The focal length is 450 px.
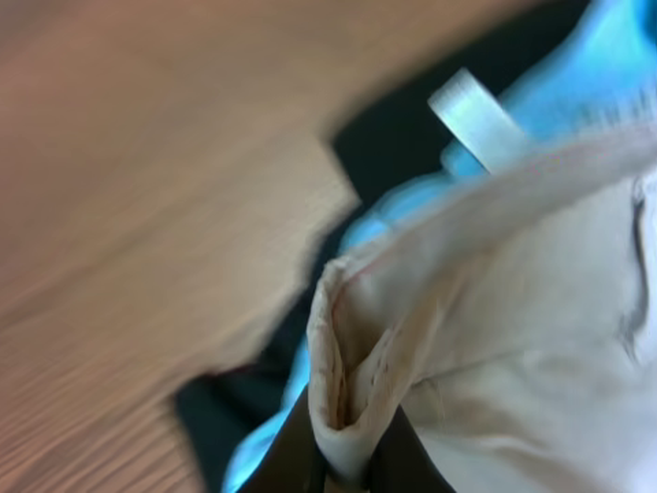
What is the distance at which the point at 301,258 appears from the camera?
0.263 m

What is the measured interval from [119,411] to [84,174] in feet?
0.497

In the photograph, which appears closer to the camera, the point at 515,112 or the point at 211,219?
the point at 515,112

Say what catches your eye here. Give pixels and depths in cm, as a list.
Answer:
- beige shorts (527,315): 20.2 cm
- white tag (479,118): 21.8 cm

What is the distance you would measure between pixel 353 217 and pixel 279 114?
0.077m

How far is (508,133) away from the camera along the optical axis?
0.214m

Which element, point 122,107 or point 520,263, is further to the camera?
point 122,107

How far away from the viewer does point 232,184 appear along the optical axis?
0.272 metres

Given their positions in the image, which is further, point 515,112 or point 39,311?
point 39,311

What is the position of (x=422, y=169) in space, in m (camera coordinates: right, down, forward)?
(0.054, -0.044, 0.252)

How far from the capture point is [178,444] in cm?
27.4

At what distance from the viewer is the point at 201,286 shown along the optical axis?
10.77 inches

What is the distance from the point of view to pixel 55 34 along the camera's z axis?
294mm

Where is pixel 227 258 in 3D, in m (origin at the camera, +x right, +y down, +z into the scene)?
(-0.060, 0.007, 0.271)

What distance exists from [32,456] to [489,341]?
0.963 ft

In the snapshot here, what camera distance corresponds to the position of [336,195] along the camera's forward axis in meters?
0.261

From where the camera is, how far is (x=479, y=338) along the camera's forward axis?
0.657 feet

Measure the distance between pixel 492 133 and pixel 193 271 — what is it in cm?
18.7
